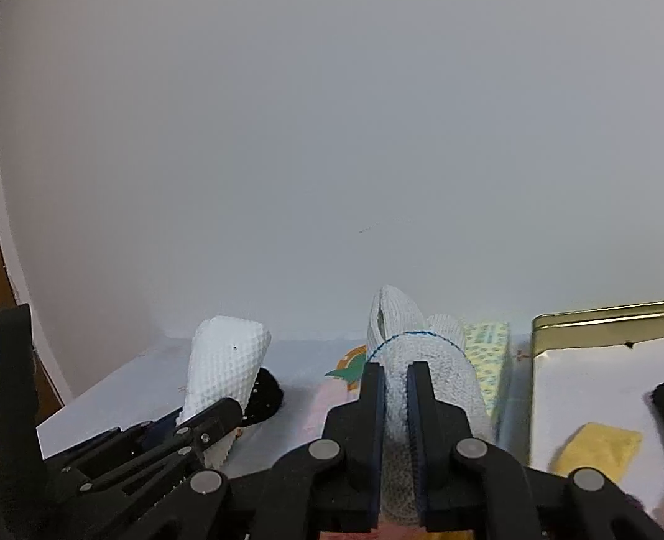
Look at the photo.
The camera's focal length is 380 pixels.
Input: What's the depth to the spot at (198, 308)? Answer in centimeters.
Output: It's about 53.4 cm away.
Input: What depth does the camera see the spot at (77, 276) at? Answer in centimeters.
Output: I'd estimate 68.4 cm.
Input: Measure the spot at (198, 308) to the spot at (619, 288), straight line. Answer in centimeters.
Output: The distance is about 52.5 cm.
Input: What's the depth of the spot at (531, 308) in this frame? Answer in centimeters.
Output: It's about 32.4 cm away.
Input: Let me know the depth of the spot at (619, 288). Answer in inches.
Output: Somewhere near 10.9 in.
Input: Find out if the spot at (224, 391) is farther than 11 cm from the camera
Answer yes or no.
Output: Yes.
